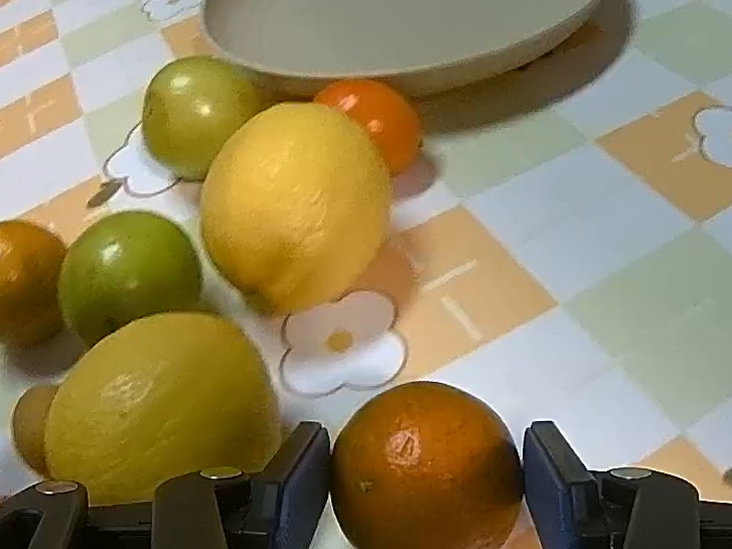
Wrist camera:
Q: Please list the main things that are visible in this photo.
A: Assorted citrus-like fruits, pale dish, patterned tablecloth, dark gripper
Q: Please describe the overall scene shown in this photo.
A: Several round yellow, green and orange fruits rest on a checkered tablecloth decorated with white flowers. A pale, shallow dish is partly visible at the top. At the bottom, an orange fruit sits between the dark fingers of a gripper.
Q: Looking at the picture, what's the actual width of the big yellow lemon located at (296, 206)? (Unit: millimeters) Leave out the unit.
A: 60
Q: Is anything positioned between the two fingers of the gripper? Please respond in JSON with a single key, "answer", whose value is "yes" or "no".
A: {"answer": "yes"}
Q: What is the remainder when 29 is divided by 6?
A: The remainder is 5.
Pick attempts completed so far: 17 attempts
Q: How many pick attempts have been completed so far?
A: 17 attempts
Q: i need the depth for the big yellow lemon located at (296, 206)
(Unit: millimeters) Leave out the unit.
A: 202
